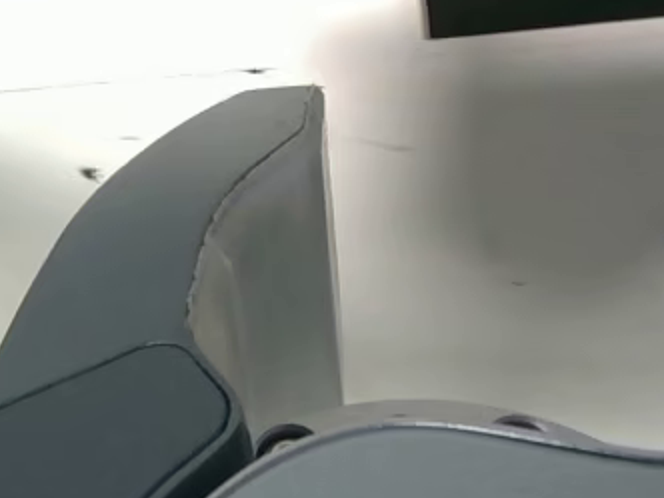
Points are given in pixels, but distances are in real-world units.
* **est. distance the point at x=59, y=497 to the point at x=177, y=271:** 1.0 inches
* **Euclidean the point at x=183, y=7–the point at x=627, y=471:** 7.8 inches
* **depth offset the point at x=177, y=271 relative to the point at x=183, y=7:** -5.5 inches
